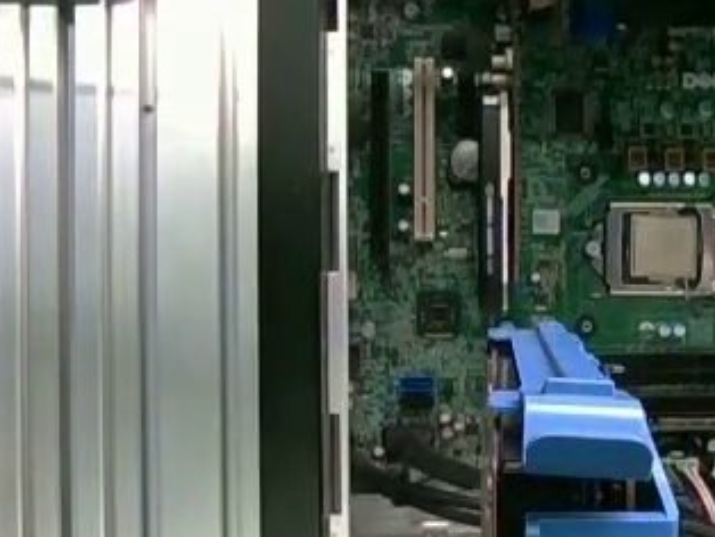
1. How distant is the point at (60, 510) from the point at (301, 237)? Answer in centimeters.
Roughly 25.5 centimeters.
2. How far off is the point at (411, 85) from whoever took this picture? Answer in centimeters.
Roughly 44.0 centimeters.
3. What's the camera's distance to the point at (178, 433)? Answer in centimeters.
Roughly 45.9 centimeters.
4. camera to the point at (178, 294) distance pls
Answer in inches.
Roughly 18.2 inches.
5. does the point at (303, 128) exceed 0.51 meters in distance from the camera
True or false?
False.
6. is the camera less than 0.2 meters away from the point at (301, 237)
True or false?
False.
